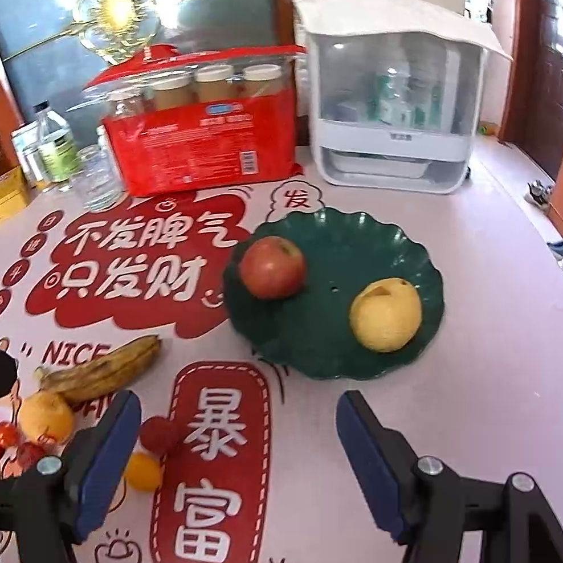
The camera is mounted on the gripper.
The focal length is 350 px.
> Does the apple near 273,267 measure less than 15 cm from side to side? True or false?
true
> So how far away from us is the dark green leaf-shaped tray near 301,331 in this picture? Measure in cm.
33.9
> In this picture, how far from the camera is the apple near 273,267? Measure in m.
0.338
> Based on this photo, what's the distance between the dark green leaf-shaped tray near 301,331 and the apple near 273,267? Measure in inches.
2.7
